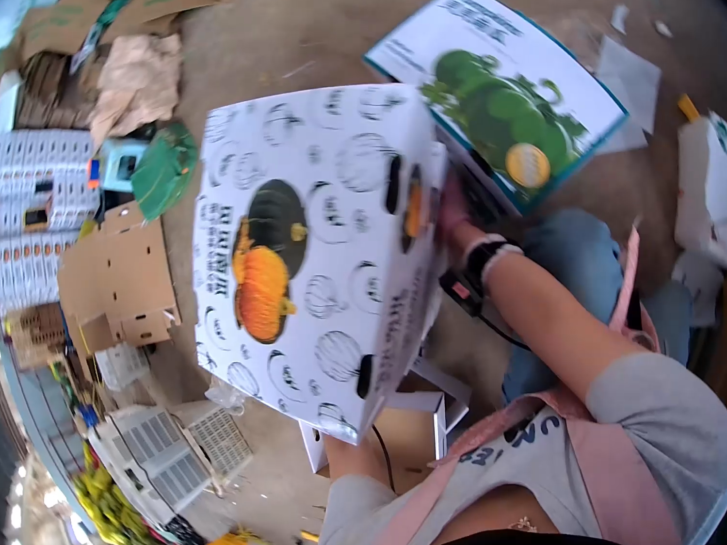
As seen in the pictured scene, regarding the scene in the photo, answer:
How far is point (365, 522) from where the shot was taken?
0.679 feet

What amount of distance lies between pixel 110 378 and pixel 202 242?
178.0 cm

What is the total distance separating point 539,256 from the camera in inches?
12.08

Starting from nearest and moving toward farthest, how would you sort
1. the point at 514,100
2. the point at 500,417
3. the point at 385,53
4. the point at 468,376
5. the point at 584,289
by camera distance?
the point at 500,417, the point at 584,289, the point at 514,100, the point at 385,53, the point at 468,376

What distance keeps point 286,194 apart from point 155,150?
1166mm

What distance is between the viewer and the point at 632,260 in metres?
0.271

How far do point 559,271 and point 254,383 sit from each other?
0.376 meters

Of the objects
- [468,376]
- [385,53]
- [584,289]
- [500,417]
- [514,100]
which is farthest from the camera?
[468,376]

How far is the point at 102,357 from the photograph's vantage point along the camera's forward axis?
119.9 cm

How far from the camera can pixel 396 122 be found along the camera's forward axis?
220 millimetres

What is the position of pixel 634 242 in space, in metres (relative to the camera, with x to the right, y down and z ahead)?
(0.360, -0.040, 0.268)

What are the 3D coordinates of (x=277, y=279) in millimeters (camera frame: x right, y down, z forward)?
(-84, 7, 282)

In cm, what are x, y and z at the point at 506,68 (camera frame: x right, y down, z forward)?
(20.3, -28.4, 30.7)

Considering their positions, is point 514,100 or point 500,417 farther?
point 514,100

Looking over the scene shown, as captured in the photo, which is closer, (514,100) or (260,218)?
(260,218)

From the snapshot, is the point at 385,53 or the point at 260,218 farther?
the point at 385,53

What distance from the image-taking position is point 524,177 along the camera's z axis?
0.331m

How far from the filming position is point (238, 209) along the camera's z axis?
293 mm

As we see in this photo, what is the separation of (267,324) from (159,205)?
1.058 metres

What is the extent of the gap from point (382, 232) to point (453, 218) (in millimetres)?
229

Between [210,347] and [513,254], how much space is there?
0.405 metres

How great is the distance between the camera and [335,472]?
1.188 ft

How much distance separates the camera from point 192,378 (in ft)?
4.265
